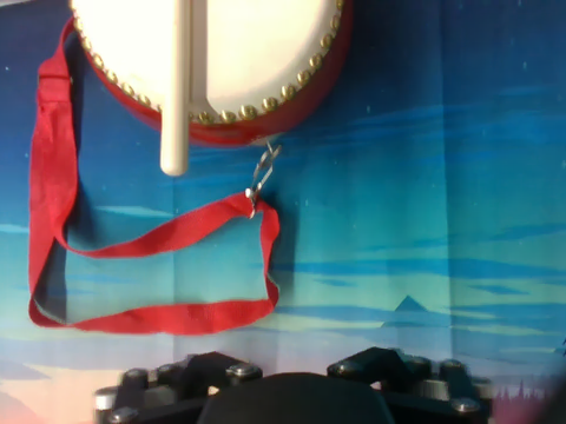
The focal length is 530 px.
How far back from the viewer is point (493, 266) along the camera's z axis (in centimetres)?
41.9

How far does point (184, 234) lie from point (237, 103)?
14.4 centimetres

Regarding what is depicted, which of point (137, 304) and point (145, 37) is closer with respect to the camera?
point (145, 37)

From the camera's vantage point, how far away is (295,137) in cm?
42.2

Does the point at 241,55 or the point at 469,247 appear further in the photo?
the point at 469,247

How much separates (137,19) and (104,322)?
0.233m

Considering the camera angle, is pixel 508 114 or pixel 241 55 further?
pixel 508 114

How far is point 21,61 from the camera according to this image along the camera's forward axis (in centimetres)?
42.5

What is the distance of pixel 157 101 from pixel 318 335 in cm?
21.9

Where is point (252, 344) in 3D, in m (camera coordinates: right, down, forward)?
(-0.024, 0.105, 0.423)

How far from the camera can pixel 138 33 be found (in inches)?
12.22

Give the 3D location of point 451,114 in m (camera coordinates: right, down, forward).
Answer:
(0.134, -0.077, 0.418)

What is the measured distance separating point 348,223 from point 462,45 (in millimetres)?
168

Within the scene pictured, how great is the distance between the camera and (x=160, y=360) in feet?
1.389

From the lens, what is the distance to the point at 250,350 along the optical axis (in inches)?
16.65

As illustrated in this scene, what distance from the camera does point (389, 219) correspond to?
0.420 metres

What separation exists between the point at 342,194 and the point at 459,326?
14.0 centimetres

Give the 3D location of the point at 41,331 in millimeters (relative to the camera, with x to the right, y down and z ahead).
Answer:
(-187, 93, 425)

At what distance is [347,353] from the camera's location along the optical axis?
0.422 meters

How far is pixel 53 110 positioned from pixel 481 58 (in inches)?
13.26

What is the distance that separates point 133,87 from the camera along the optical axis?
1.034 ft
